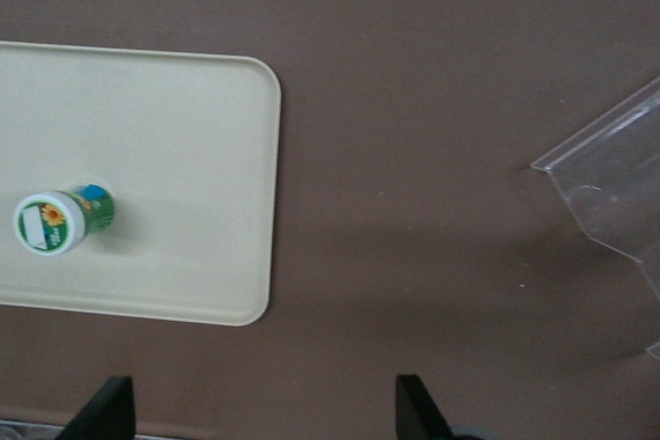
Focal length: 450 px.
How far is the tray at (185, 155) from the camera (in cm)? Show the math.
Real span ≈ 27.3 cm
Edge pixels: (84, 312), (102, 49)
Apparent span = √((102 − 84)² + (312 − 49)²) = 264 px
Depth = focal length × real span / apparent span = 450 × 27.3 / 264 = 46.5 cm
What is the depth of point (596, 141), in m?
0.419
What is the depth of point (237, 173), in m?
0.441
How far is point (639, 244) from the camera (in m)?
0.439
